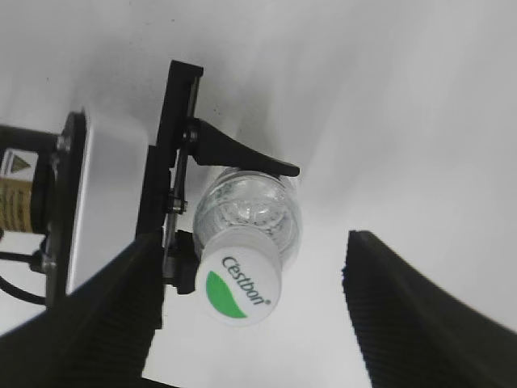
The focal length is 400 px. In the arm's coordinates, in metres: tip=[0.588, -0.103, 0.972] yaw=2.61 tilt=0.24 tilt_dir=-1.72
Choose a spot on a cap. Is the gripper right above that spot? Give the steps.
Cap: pixel (239, 284)
Spot straight below the gripper: (262, 230)
Offset right in the picture: about -0.008 m
Offset up in the picture: about -0.016 m
Picture right, in the arm's axes = (cos(yaw), sin(yaw)) = (cos(2.61), sin(2.61)) = (-0.862, 0.507)
Picture up, in the arm's axes = (-sin(yaw), cos(yaw)) = (-0.507, -0.862)
Move = offset right * picture right + offset up * picture up = -0.008 * (-0.862, 0.507) + (-0.016) * (-0.507, -0.862) = (0.015, 0.010) m
New position = tip + move = (0.588, -0.103) + (0.015, 0.010) = (0.603, -0.093) m
Distance to move = sqrt(0.015^2 + 0.010^2) = 0.018 m
Lined up (within 0.02 m)? 0.018 < 0.02, so yes
